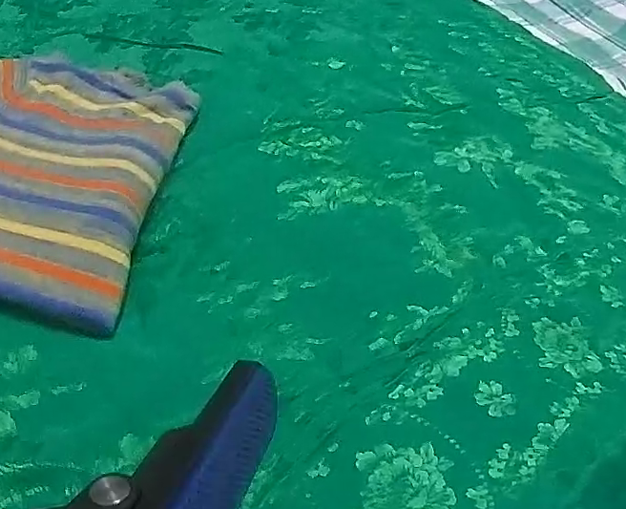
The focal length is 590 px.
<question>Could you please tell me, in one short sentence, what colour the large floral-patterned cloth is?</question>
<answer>The floral-patterned cloth is green.</answer>
<question>So how far away from us is the spot at pixel (406, 447) in this picture? I need it in centimeters. Reply in plain English.</question>
<answer>Its depth is about 33.4cm.</answer>
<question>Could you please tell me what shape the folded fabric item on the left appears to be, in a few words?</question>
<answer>Roughly rectangular</answer>
<question>Pick the nearer of the spot at pixel (271, 60) and the green checked sheet at (571, 5). Reply in plain English.</question>
<answer>The spot at pixel (271, 60) is closer to the camera.</answer>
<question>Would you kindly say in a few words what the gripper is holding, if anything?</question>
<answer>Nothing that can be seen</answer>
